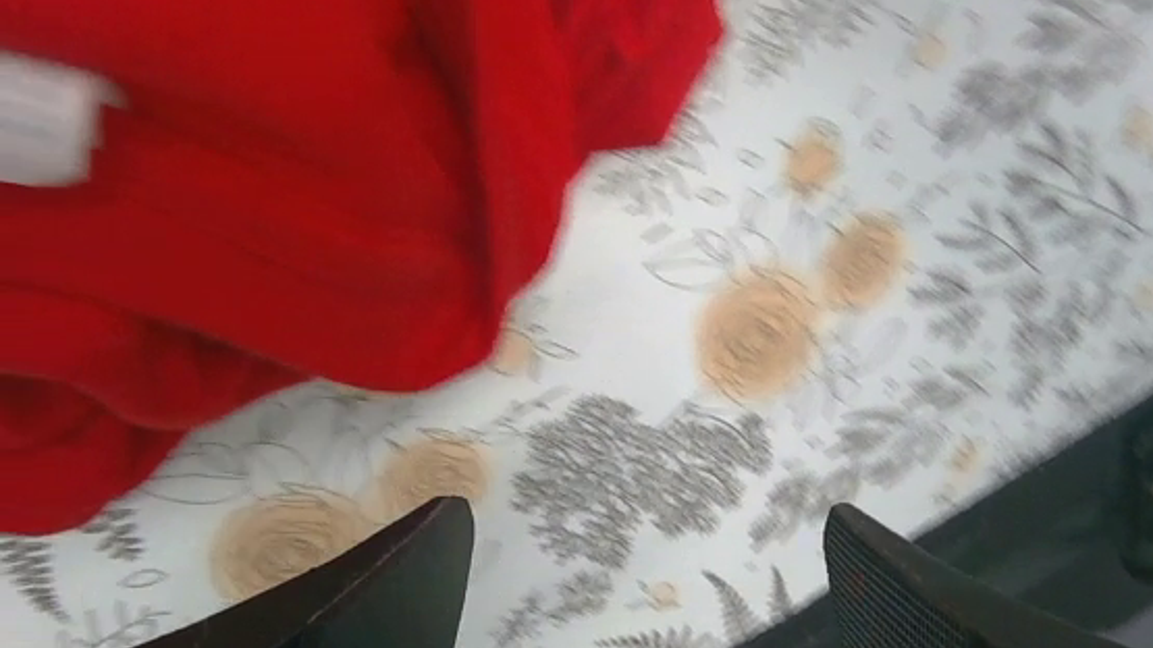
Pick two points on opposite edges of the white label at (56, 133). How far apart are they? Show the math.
True size ≈ 1.4 cm
Endpoints: (56, 65), (56, 185)
Apparent size = 185 − 65 = 120 px
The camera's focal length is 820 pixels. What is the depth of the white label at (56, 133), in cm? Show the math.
Distance from the camera = focal length × true size ÷ apparent size = 820 × 1.4 ÷ 120 = 9.6 cm
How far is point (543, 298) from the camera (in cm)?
22.0
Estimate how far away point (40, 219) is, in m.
0.103
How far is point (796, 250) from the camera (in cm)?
24.6
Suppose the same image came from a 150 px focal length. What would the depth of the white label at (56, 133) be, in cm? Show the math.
Distance from the camera = focal length × true size ÷ apparent size = 150 × 1.4 ÷ 120 = 1.8 cm
